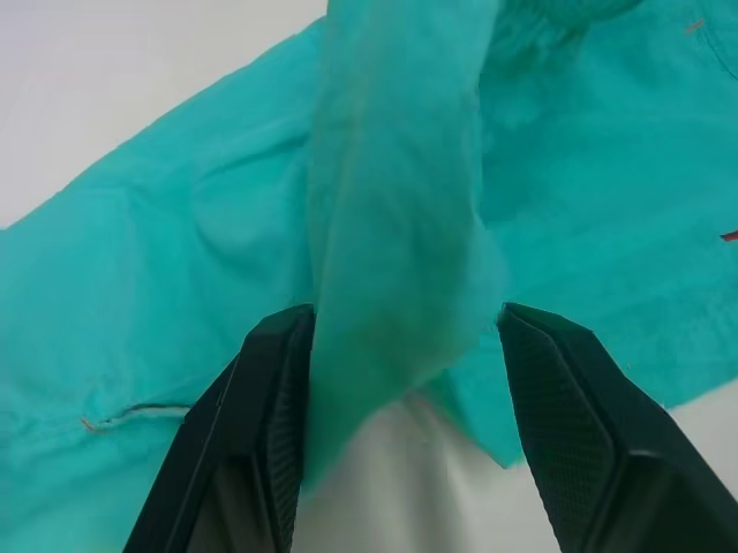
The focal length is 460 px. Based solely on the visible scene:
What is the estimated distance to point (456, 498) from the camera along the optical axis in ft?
0.474

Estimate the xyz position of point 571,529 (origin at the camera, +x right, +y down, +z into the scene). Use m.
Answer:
(0.031, 0.038, 0.069)

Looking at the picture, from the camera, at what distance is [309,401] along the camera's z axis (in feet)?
0.296

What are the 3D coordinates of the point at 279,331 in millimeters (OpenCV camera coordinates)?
(-16, 9, 80)

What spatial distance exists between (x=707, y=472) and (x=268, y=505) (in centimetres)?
6.0

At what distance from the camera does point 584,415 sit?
6.4cm

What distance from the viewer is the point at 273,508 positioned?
0.065 m

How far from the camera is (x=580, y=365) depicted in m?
0.070

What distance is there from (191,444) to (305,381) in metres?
0.023

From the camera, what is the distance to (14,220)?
0.578ft

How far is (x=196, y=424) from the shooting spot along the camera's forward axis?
2.55 inches

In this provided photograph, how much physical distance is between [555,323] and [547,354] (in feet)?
0.040

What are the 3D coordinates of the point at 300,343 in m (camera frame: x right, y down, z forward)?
(-0.013, 0.011, 0.081)

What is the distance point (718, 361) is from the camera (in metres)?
0.155

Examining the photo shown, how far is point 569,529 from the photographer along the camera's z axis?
2.76 inches

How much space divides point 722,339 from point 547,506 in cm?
12.8
